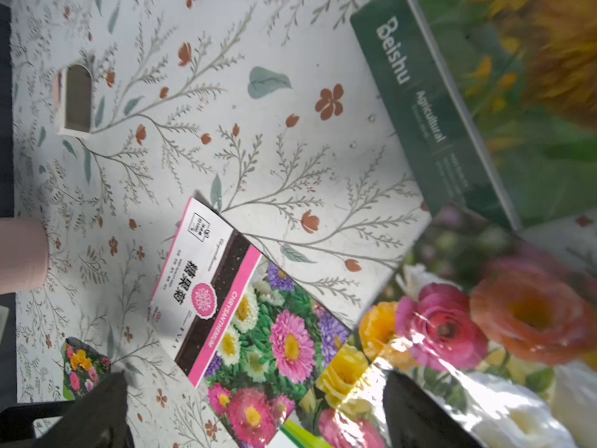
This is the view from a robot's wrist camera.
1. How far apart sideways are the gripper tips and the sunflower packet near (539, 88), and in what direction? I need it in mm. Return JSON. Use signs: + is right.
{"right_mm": 102}
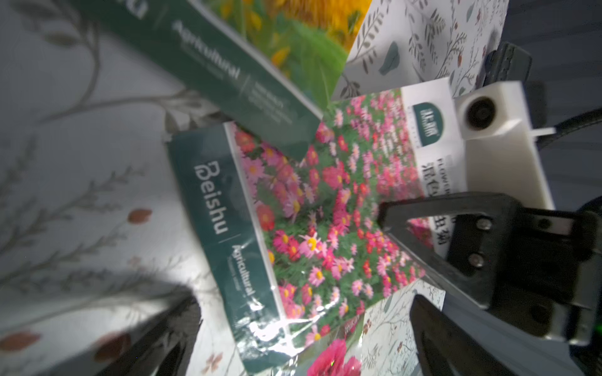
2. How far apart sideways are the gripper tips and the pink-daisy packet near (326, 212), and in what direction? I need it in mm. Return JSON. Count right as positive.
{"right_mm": 14}
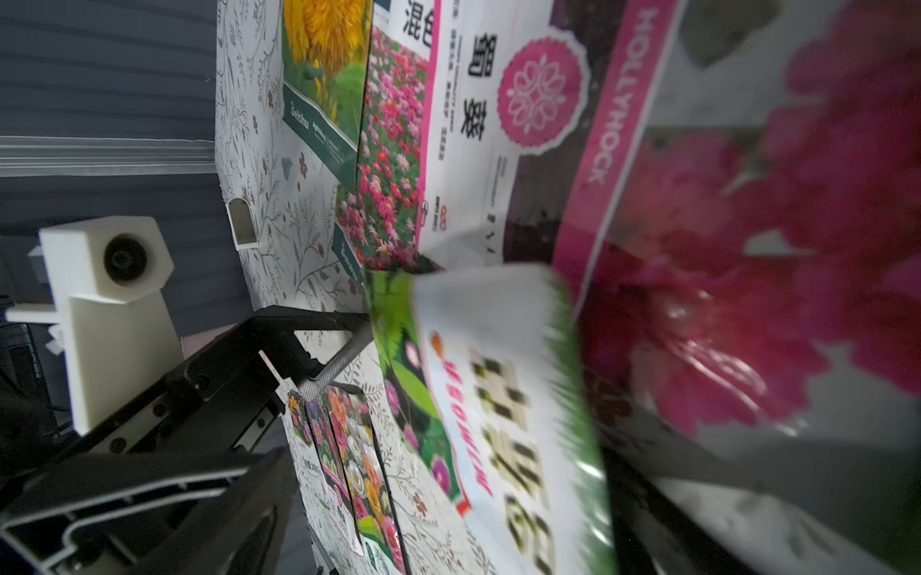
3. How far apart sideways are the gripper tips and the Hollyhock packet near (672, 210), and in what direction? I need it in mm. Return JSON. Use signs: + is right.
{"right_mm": 47}
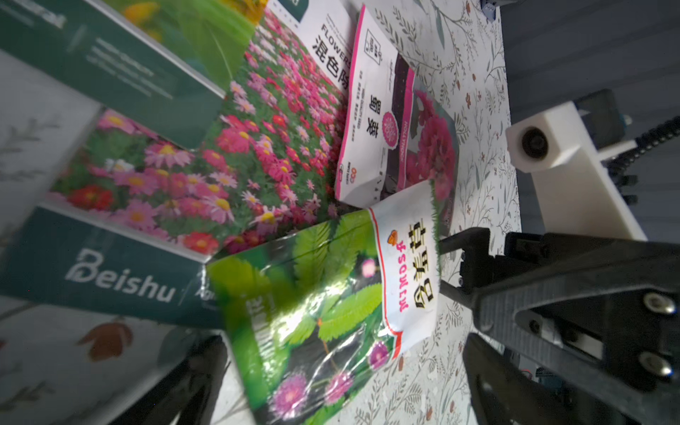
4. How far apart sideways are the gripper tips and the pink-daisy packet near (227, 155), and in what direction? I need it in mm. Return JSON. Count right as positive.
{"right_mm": -46}
